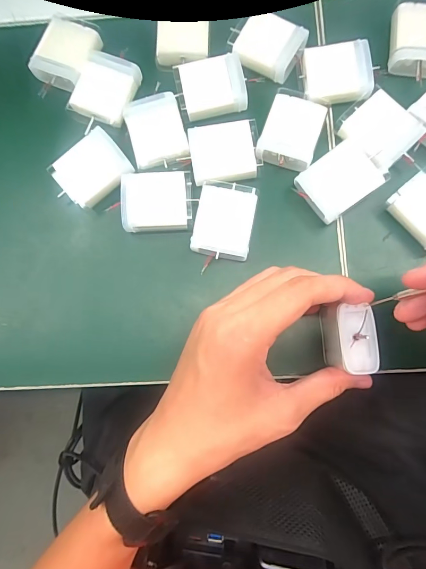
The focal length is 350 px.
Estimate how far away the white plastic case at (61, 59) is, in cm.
27.9
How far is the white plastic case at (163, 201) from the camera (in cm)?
26.2
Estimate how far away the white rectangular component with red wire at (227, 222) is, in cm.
25.9
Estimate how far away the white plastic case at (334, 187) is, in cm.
25.5
